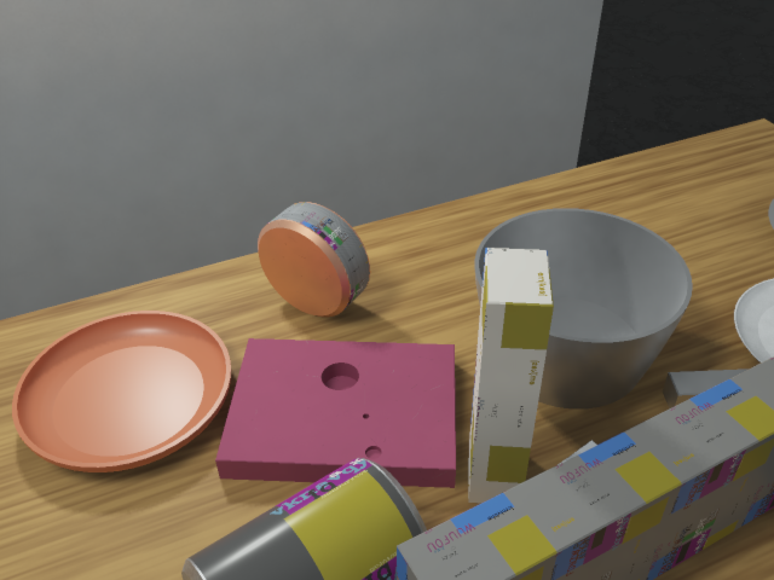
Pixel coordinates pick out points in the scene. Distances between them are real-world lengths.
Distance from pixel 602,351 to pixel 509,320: 12.2 cm
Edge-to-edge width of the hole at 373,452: 1.0 cm
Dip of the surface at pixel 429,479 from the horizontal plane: 90°
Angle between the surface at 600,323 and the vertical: 90°
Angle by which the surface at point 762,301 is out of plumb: 72°
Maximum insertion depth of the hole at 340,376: 1.3 cm
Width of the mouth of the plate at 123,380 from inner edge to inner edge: 13.7 cm
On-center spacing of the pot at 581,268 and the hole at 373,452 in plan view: 17.3 cm
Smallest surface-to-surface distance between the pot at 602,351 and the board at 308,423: 2.3 cm
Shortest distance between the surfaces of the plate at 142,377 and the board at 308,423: 0.5 cm
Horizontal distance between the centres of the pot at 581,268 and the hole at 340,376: 16.6 cm
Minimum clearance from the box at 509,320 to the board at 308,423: 0.8 cm
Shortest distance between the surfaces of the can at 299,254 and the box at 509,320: 13.4 cm
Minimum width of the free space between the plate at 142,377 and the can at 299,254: 6.3 cm
